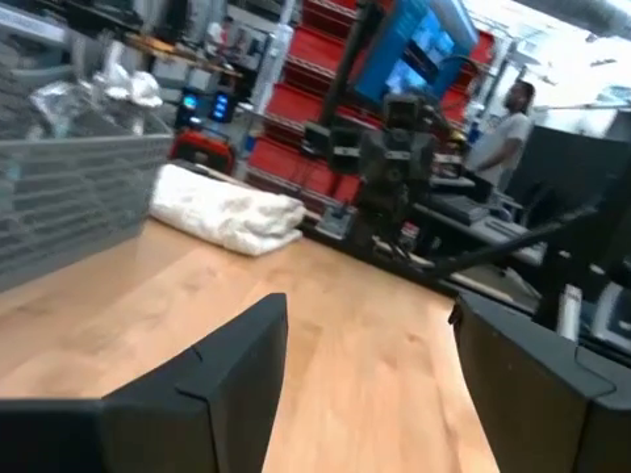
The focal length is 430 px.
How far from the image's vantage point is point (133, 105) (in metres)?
0.491

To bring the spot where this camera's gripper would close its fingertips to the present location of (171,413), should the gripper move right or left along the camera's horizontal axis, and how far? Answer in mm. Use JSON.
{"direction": "left", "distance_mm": 31}

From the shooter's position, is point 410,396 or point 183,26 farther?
point 183,26

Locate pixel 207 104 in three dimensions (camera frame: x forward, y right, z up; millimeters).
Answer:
(4362, -1090, 1333)

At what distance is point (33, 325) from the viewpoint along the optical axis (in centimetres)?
33.6

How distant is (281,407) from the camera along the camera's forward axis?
1.137 feet

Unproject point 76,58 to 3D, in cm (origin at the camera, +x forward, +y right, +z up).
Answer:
(41.4, -22.6, 16.9)

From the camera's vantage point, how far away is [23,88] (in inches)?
15.39

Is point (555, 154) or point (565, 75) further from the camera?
point (565, 75)

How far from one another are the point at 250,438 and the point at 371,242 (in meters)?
0.705

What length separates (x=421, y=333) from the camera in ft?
1.883

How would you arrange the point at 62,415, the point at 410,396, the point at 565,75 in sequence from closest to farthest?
1. the point at 62,415
2. the point at 410,396
3. the point at 565,75

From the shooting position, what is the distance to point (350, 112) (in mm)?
1252

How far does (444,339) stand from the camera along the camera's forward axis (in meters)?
0.584

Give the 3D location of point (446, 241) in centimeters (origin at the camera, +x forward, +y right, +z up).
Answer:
(118.5, 37.0, -1.3)

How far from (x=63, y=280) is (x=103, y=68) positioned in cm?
21.7

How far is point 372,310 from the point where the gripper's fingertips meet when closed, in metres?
0.490

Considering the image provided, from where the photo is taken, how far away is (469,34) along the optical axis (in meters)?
1.548

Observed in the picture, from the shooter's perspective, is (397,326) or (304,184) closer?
(397,326)

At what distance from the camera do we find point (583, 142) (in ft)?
11.026

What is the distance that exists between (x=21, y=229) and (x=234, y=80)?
4.435m

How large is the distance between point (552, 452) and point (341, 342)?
0.420 meters

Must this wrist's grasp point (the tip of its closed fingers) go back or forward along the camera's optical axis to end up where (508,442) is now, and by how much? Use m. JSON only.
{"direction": "back", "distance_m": 0.030}

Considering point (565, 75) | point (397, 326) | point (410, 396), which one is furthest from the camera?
point (565, 75)

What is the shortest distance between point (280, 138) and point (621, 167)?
214.2 cm

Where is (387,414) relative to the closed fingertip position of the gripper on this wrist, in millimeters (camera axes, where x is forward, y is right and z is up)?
(277, 51, -144)

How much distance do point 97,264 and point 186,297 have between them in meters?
0.096
